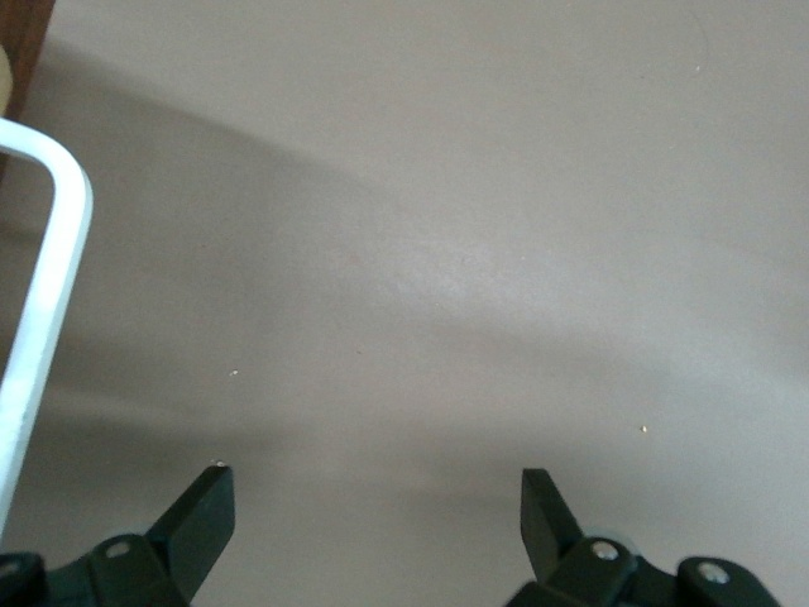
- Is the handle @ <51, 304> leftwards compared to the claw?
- yes
